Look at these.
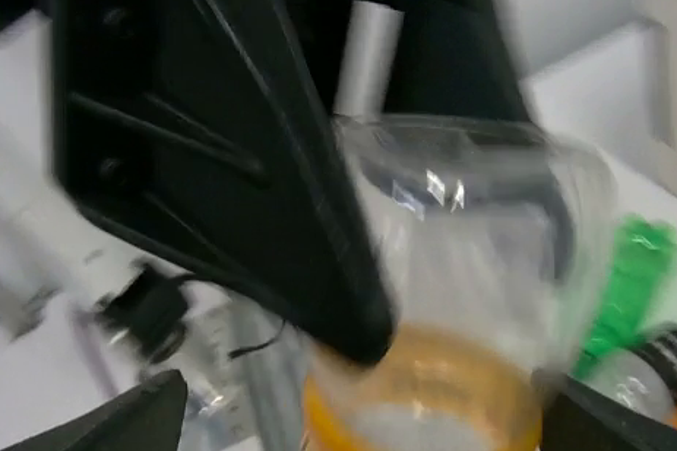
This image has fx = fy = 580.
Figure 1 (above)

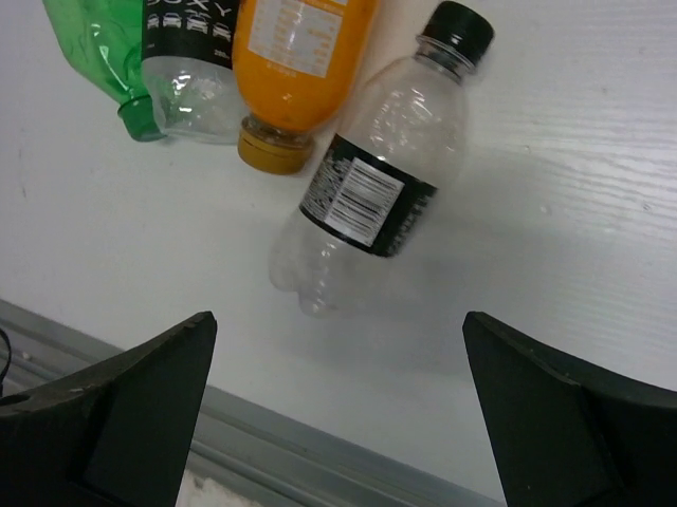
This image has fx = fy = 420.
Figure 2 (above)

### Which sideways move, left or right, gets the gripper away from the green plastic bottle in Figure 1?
left

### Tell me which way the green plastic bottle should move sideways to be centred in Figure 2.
right

